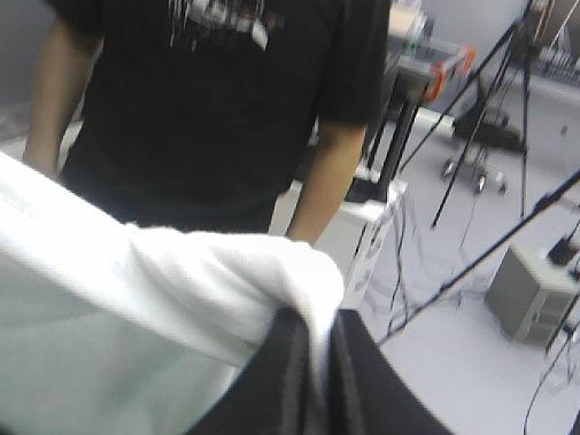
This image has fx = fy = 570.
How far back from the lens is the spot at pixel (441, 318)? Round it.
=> around 7ft
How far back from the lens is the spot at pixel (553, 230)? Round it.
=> around 9ft
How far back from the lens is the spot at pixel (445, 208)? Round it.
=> around 10ft
